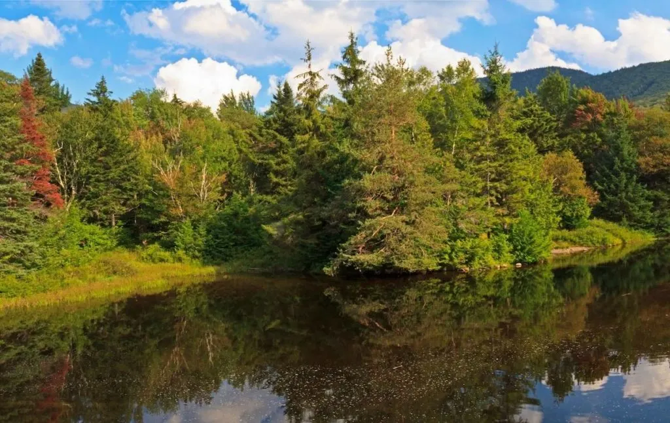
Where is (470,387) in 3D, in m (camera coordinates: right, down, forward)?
(3.70, 4.78, 12.73)

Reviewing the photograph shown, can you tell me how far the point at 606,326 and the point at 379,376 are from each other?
9.62m

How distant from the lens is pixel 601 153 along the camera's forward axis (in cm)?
5062

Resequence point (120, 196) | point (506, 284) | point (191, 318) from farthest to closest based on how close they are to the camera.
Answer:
point (120, 196) → point (506, 284) → point (191, 318)

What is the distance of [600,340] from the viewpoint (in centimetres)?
1600

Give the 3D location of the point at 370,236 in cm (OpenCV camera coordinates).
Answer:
(211, 148, 2811)

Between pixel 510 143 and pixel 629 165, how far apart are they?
64.1 ft

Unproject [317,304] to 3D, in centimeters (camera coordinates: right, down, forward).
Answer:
(-94, 483, 2439)

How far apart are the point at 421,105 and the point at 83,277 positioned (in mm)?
35804

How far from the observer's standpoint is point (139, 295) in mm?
28438

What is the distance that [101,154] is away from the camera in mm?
42125

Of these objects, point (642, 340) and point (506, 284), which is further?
point (506, 284)

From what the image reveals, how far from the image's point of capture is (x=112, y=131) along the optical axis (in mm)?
42344

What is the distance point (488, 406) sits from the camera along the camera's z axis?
38.0 ft

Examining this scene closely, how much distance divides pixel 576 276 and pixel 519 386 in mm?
18548

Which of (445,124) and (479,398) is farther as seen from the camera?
(445,124)

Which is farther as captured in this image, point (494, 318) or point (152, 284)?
point (152, 284)

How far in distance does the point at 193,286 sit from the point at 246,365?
1603 centimetres

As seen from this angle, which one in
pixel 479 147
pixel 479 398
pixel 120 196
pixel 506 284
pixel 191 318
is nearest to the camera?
pixel 479 398

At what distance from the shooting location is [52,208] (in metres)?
33.8

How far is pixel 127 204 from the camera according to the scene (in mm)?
44344

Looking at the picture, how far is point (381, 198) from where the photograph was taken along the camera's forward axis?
28875 millimetres

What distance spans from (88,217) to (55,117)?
16755 millimetres
